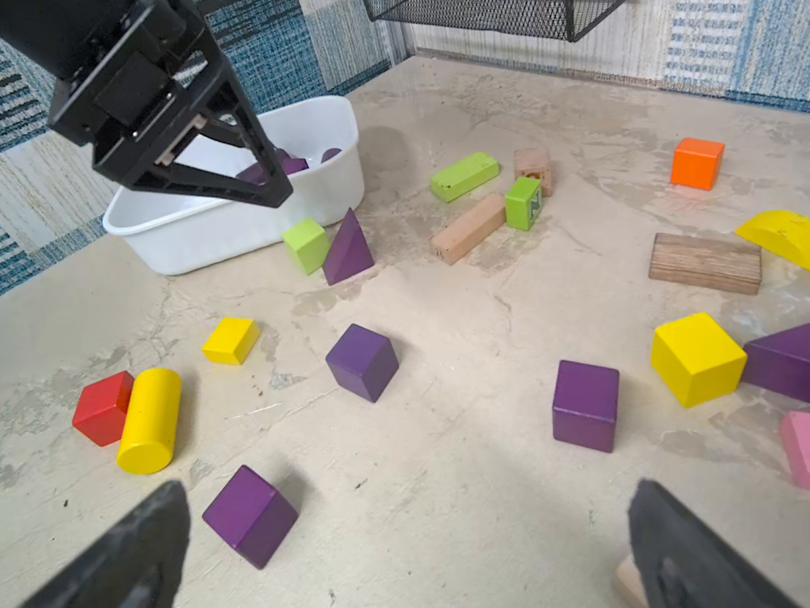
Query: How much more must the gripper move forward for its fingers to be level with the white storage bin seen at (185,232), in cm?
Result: 29.9 cm
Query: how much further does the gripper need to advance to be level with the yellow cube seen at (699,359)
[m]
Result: 0.119 m
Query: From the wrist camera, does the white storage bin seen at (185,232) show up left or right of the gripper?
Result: left
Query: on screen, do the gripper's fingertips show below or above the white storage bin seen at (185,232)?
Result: below
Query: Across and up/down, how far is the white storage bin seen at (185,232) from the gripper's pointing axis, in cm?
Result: 20.2 cm left and 7.0 cm down
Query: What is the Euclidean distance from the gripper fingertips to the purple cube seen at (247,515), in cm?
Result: 16.5 cm
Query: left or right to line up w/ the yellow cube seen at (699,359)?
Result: right
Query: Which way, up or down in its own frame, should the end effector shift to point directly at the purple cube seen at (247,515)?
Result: down
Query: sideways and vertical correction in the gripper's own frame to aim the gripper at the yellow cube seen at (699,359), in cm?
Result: 14.4 cm right and 5.5 cm down
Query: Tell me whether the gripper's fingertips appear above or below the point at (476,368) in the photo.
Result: below
